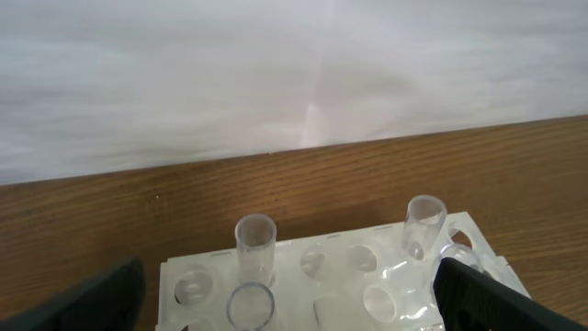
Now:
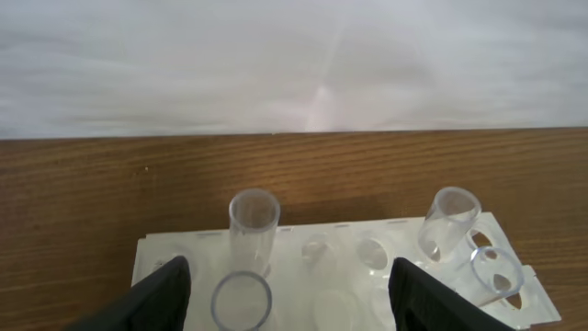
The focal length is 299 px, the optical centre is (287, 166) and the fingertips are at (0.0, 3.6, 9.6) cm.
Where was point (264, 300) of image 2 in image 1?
[269, 305]
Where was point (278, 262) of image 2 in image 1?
[281, 272]
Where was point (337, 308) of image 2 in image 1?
[335, 308]
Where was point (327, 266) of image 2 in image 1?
[325, 272]
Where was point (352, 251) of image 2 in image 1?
[345, 257]
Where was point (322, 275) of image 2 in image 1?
[320, 280]
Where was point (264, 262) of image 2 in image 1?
[268, 273]
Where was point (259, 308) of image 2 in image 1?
[265, 311]
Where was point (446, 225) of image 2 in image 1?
[421, 228]
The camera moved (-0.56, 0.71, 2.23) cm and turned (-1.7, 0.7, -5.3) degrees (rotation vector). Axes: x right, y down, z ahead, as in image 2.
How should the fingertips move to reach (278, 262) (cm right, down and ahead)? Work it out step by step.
In image 1: (281, 272)
Lens distortion: small
Corrected for the turn = (281, 272) rotated by (1.7, -0.7, 5.3) degrees = (268, 261)
Parallax in x = 268 - 278 = -10 px
Pixels from centre = 268 - 287 = -19 px
Depth = (focal length * move right - pixels from centre * move ahead) / parallax = (299 * (-0.56) - (-19) * 2.23) / (-10) = (-167.44 - (-42.37)) / (-10) = -125.07 / (-10) = 12.5 cm
Right of the camera = (x - centre x) * depth / focal length = (278 - 287) * 12.5 / 299 = -0.4 cm
Down from the camera = (y - centre y) * depth / focal length = (262 - 166) * 12.5 / 299 = 4.0 cm
From the fingertips = (right, down, depth) - fingertips = (-0.4, 4.0, 12.5) - (0.0, 3.6, 9.6) = (-0.4, 0.4, 2.9) cm
Between the fingers? no
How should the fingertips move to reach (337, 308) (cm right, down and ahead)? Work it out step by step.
In image 1: (335, 308)
Lens distortion: small
Corrected for the turn = (335, 308) rotated by (1.7, -0.7, 5.3) degrees = (318, 301)
Parallax in x = 318 - 337 = -19 px
Pixels from centre = 318 - 287 = 31 px
Depth = (focal length * move right - pixels from centre * move ahead) / parallax = (299 * (-0.56) - 31 * 2.23) / (-19) = (-167.44 - 69.13) / (-19) = -236.57 / (-19) = 12.5 cm
Right of the camera = (x - centre x) * depth / focal length = (337 - 287) * 12.5 / 299 = 2.1 cm
Down from the camera = (y - centre y) * depth / focal length = (308 - 166) * 12.5 / 299 = 5.9 cm
From the fingertips = (right, down, depth) - fingertips = (2.1, 5.9, 12.5) - (0.0, 3.6, 9.6) = (2.1, 2.3, 2.9) cm
Between the fingers? no
